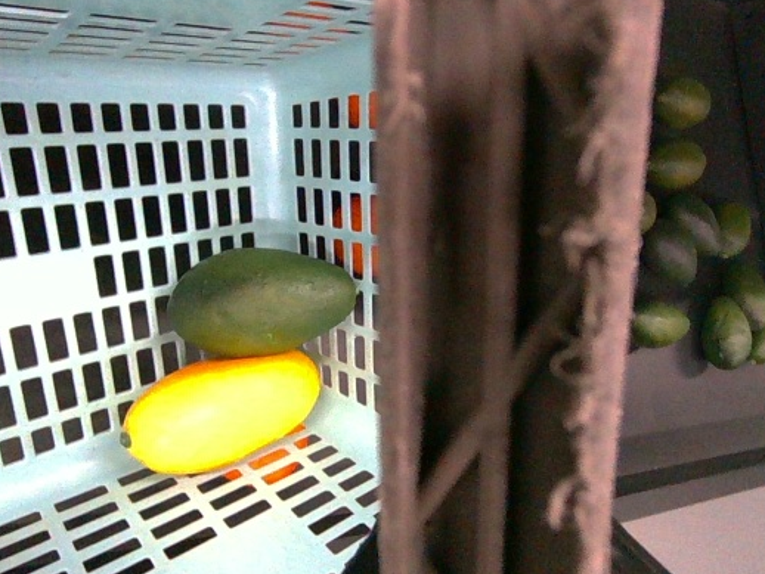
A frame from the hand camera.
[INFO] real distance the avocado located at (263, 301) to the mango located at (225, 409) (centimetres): 5.7
